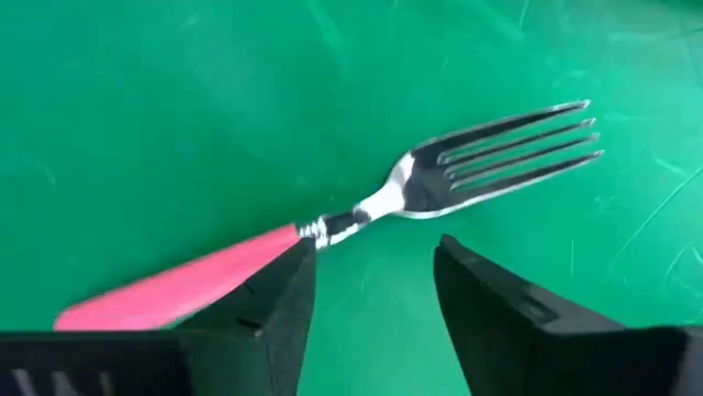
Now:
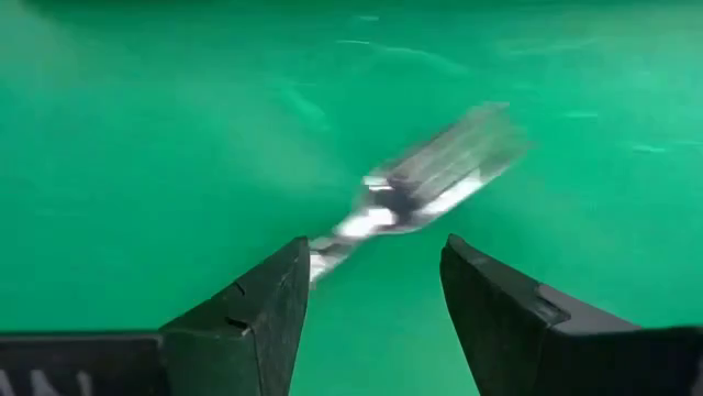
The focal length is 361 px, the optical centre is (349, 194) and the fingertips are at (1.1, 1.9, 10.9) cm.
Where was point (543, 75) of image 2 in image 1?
[614, 65]
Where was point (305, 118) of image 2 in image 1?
[334, 50]
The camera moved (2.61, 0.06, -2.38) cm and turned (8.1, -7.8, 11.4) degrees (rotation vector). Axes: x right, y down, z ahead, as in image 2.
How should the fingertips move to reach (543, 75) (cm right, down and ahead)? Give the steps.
Match in image 1: (614, 65)
Lens distortion: small
With the camera's turn undone = (614, 65) rotated by (-8.1, 7.8, -11.4) degrees = (652, 52)
Disparity in x = 652 - 543 = 109 px
Pixels from centre = 652 - 349 = 303 px
Depth = (focal length * move right - pixels from centre * move ahead) / disparity = (361 * 2.61 - 303 * (-2.38)) / 109 = (942.21 - (-721.14)) / 109 = 1663.35 / 109 = 15.3 cm
Right of the camera: about 8.4 cm
Down from the camera: about -5.1 cm
Offset = (right, down, depth) - fingertips = (8.4, -5.1, 15.3) - (1.1, 1.9, 10.9) = (7.3, -7.0, 4.4) cm
Between the fingers? no
